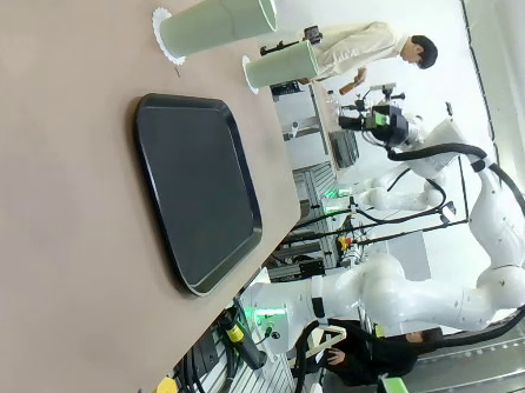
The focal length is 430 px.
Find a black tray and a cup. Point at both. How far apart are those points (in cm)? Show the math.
Black tray: pixel (186, 137), depth ≈ 59.7 cm
Cup: pixel (241, 13), depth ≈ 54.0 cm
Offset in the image plane ≈ 18.7 cm
Depth offset = 59.7 − 54.0 = 5.7 cm
Distance = √(offset in the image plane² + depth offset²) = √(18.7² + 5.7²) = 19.5 cm
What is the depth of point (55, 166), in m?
0.330
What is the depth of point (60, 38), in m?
0.348
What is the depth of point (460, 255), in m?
2.985
